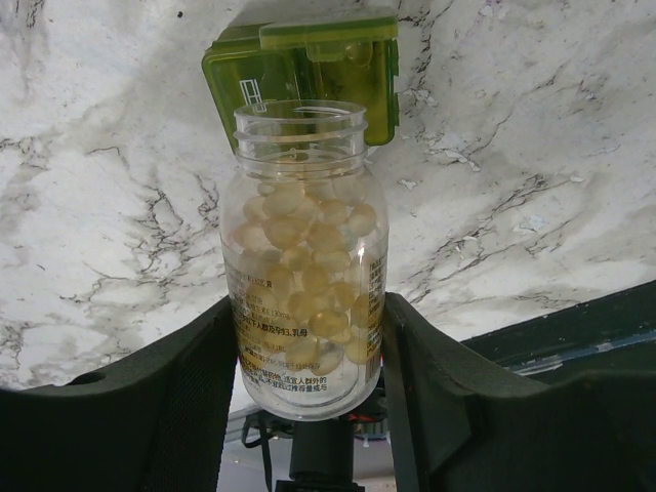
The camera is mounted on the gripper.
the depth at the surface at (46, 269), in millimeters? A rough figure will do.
251 mm.
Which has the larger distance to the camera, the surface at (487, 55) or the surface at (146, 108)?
The surface at (146, 108).
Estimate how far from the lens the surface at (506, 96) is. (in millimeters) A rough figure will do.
148 mm.
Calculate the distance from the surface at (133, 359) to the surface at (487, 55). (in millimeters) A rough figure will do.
141 mm.
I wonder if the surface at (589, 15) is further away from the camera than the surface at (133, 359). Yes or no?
Yes.
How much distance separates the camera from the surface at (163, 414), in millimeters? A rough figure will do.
76 mm.
